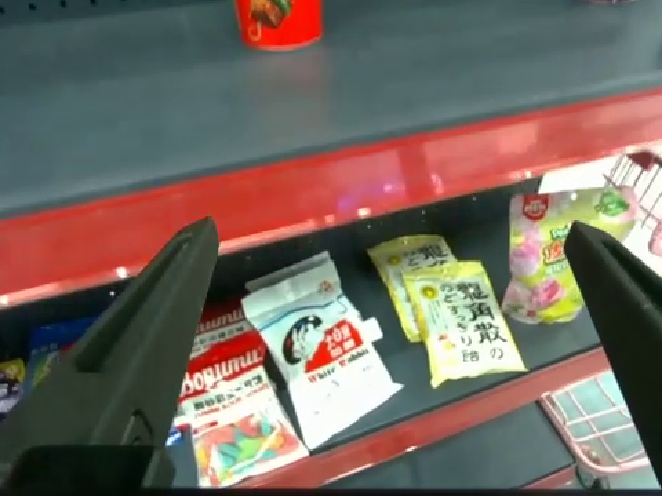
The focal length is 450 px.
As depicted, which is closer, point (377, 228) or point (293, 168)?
point (293, 168)

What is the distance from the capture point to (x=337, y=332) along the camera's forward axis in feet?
1.982

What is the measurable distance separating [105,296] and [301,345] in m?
0.288

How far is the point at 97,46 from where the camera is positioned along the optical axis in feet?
1.280

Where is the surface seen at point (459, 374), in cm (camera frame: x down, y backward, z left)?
(16.6, -58.5, -17.0)

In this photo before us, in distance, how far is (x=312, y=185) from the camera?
0.256 meters

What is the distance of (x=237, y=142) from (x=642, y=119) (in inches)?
10.62

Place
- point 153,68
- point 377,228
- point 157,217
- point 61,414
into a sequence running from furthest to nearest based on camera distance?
1. point 377,228
2. point 153,68
3. point 157,217
4. point 61,414

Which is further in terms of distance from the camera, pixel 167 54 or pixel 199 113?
pixel 167 54

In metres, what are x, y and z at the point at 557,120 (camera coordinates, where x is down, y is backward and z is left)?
(-0.081, -0.281, -0.145)

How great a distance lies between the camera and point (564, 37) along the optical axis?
14.04 inches

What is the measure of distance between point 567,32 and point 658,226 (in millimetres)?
397

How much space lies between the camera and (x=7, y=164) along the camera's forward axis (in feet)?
0.858

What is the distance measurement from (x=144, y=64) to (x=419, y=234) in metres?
0.519

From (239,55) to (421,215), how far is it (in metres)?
0.458

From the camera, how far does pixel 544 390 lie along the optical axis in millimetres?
625

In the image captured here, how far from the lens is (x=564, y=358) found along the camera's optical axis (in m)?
0.612

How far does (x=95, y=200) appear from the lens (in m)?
0.234

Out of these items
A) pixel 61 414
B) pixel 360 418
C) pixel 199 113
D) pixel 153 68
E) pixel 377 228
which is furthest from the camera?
pixel 377 228

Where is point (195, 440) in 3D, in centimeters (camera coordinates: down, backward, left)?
(22.6, -53.9, 15.8)

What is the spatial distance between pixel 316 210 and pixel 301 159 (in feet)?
0.097

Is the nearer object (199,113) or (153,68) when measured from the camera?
(199,113)

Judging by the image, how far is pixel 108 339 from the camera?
91 mm
